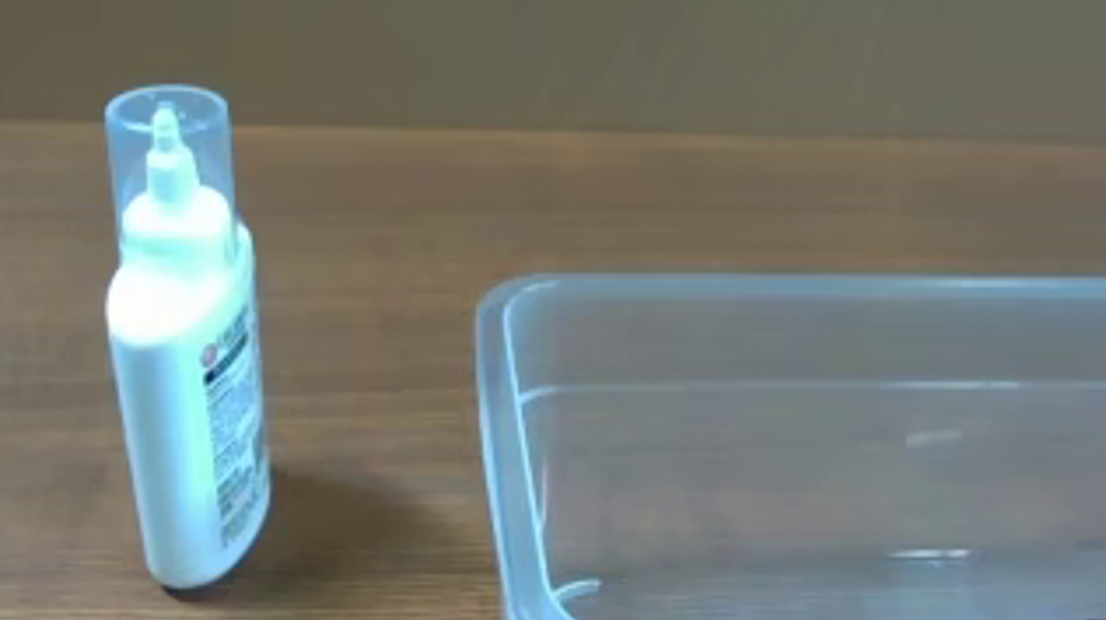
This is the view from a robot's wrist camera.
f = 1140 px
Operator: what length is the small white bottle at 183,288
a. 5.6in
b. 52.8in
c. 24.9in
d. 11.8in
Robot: a.
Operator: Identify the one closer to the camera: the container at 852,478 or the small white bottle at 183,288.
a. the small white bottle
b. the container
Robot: a.
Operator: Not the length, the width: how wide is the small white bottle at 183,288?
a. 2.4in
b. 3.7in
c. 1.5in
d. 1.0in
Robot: c.
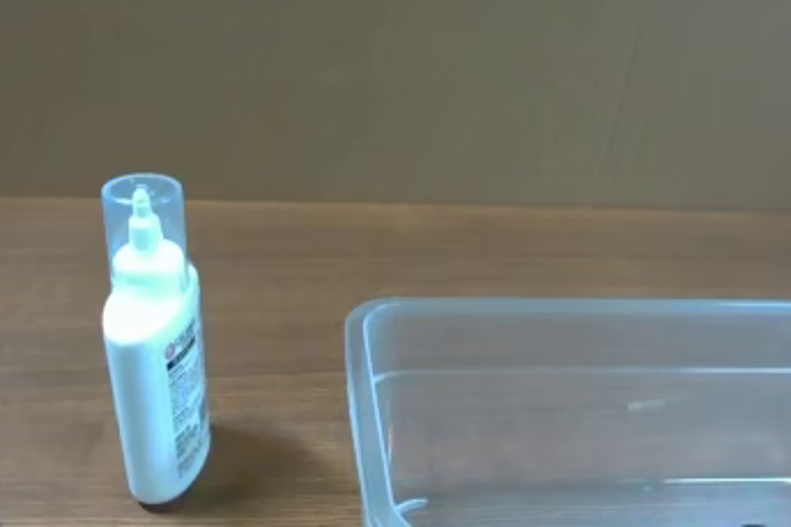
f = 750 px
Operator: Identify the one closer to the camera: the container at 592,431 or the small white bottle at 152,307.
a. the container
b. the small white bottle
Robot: b.
